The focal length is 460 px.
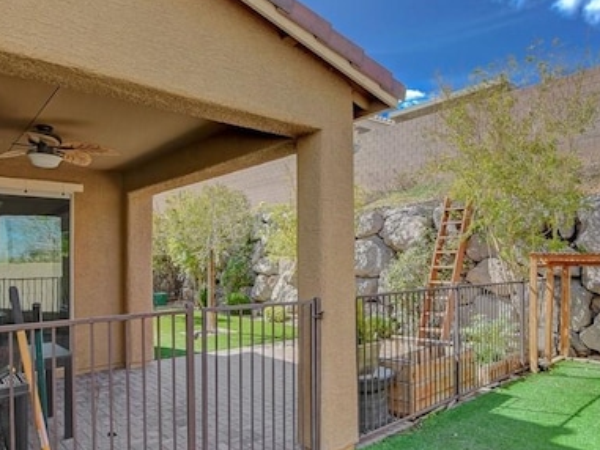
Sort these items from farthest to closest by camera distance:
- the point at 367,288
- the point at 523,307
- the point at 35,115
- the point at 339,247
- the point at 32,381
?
1. the point at 367,288
2. the point at 523,307
3. the point at 35,115
4. the point at 339,247
5. the point at 32,381

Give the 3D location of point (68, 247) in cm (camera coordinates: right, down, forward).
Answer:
(-339, 36, 746)

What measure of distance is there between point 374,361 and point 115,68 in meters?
3.59

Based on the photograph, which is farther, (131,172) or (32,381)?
(131,172)

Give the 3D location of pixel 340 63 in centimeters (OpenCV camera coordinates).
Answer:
(37, -136, 398)

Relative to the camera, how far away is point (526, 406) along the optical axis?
200 inches

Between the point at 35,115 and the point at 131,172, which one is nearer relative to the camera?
the point at 35,115

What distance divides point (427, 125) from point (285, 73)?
7.89 m

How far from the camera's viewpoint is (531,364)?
656cm

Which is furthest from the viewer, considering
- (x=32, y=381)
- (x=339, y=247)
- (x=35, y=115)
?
(x=35, y=115)

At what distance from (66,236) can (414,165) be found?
806 centimetres

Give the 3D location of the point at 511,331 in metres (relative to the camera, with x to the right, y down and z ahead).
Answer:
(3.28, 1.65, 6.76)

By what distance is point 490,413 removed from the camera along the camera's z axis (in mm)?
4955

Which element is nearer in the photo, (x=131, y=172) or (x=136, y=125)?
(x=136, y=125)

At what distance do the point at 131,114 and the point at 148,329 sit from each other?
483cm

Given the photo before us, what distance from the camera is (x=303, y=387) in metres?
4.00

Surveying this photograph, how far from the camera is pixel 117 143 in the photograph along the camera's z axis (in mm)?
6052

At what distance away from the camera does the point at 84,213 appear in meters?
7.66

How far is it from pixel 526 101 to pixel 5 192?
848 cm

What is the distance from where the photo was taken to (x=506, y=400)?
5.35m

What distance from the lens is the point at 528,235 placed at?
7.40 meters

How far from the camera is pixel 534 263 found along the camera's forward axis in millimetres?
6589

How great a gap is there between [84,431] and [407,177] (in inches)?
374
